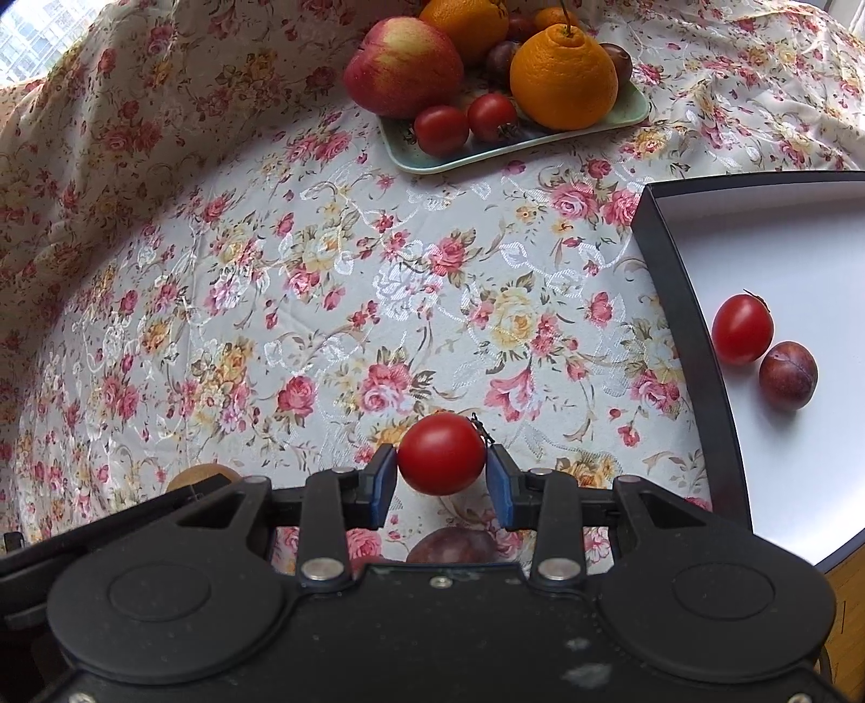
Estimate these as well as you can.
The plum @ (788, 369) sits 14.3 cm from the camera.
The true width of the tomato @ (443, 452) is 3.0 cm.
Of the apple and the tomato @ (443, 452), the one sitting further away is the apple.
